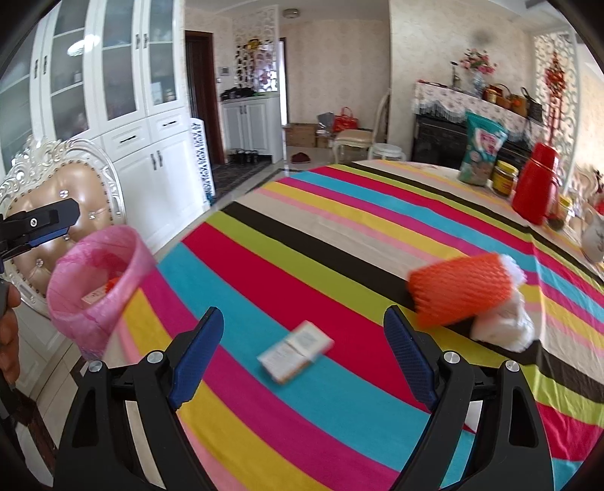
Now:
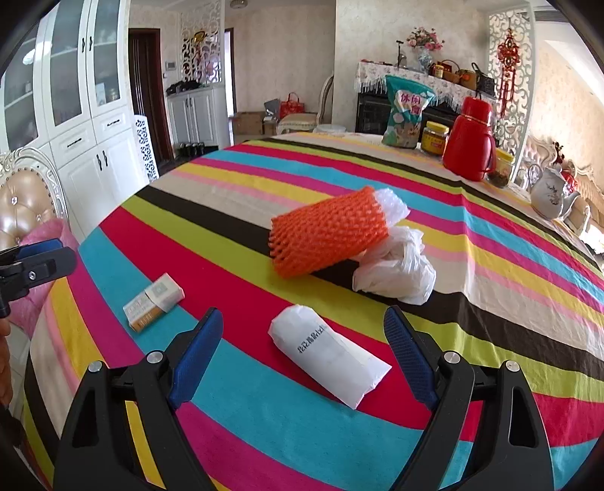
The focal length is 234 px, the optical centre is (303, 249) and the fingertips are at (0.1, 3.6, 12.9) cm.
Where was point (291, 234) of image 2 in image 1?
[437, 291]
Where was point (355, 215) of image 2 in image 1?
[491, 281]
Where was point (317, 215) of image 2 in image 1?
[457, 275]
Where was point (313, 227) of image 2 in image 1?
[456, 287]
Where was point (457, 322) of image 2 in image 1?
[536, 364]
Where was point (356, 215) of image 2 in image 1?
[492, 281]
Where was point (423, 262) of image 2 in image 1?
[527, 319]
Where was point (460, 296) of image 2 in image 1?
[538, 343]
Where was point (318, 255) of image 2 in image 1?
[458, 312]
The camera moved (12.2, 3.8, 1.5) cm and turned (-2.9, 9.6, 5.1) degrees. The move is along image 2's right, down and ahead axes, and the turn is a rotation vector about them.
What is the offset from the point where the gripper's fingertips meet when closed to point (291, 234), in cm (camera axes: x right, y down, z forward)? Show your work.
In image 1: (437, 291)
Lens distortion: too large to triangulate
Depth ≈ 22.8 cm
Right of the camera = (x - centre x) · depth / focal length = (291 - 303) · 22.8 / 234 = -1.2 cm
Down from the camera = (y - centre y) · depth / focal length = (234 - 249) · 22.8 / 234 = -1.5 cm
Offset = (right, down, depth) - fingertips = (-1.2, -1.5, 22.8) - (0.1, 3.6, 12.9) = (-1.3, -5.1, 9.9) cm
Between the fingers? no
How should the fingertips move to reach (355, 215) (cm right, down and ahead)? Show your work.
In image 1: (491, 281)
Lens distortion: too large to triangulate
Depth ≈ 20.3 cm
Right of the camera = (x - centre x) · depth / focal length = (355 - 303) · 20.3 / 234 = 4.5 cm
Down from the camera = (y - centre y) · depth / focal length = (215 - 249) · 20.3 / 234 = -2.9 cm
Offset = (right, down, depth) - fingertips = (4.5, -2.9, 20.3) - (0.1, 3.6, 12.9) = (4.4, -6.5, 7.4) cm
Between the fingers? no
